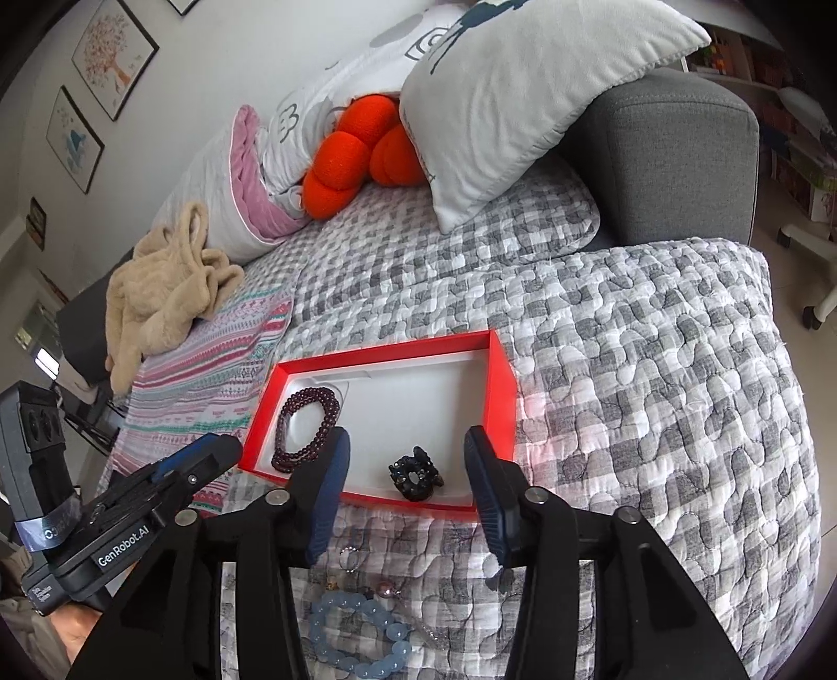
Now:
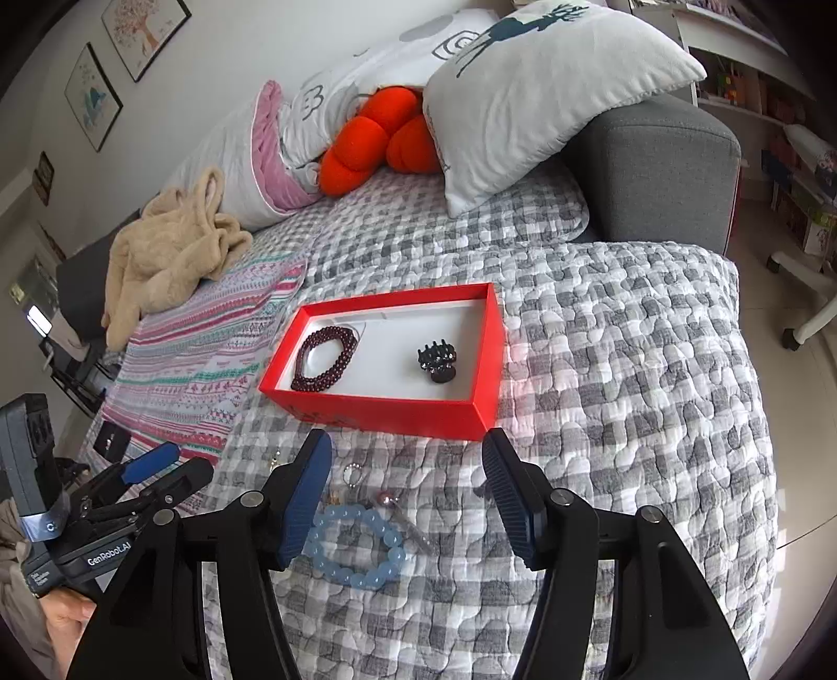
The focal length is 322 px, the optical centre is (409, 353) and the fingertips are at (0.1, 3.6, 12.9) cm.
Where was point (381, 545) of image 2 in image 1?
[385, 636]
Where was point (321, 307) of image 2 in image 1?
[299, 364]
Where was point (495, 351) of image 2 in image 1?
[505, 407]
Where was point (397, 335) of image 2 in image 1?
[385, 397]
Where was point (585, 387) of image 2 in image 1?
[618, 446]
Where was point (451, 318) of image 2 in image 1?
[446, 376]
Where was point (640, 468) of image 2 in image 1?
[682, 542]
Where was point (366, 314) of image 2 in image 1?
[348, 372]
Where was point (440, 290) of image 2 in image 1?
[430, 341]
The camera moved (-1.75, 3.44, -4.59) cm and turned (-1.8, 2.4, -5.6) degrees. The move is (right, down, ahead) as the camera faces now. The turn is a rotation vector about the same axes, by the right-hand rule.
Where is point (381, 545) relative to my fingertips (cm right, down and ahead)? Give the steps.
Same point in image 1: (385, 636)
Lens distortion: too large to triangulate
Depth by eye ≈ 18.6 cm
Right of the camera ≈ -1.9 cm
Down from the camera ≈ 12.7 cm
From the fingertips = (right, down, depth) - fingertips = (-1.9, 12.7, 18.6) - (0.1, 3.6, 12.9) = (-2.0, 9.1, 5.7) cm
Would closing now pinch that exact spot? no
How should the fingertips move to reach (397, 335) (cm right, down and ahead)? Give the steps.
Same point in image 1: (385, 397)
Lens distortion: small
With the camera's turn undone = (385, 397) rotated by (1.8, -2.4, 5.6) degrees = (368, 384)
Disparity in y = 384 - 335 = 49 px
Pixels from centre = 384 - 353 = 31 px
Depth = (focal length * move down - pixels from centre * move ahead) / disparity = (322 * 3.44 - 31 * (-4.59)) / 49 = (1107.68 - (-142.29)) / 49 = 1249.97 / 49 = 25.5 cm
Right of the camera = (x - centre x) * depth / focal length = (397 - 409) * 25.5 / 322 = -1.0 cm
Down from the camera = (y - centre y) * depth / focal length = (335 - 353) * 25.5 / 322 = -1.4 cm
From the fingertips = (right, down, depth) - fingertips = (-1.0, -1.4, 25.5) - (0.1, 3.6, 12.9) = (-1.1, -5.0, 12.6) cm
Would closing now pinch that exact spot? no
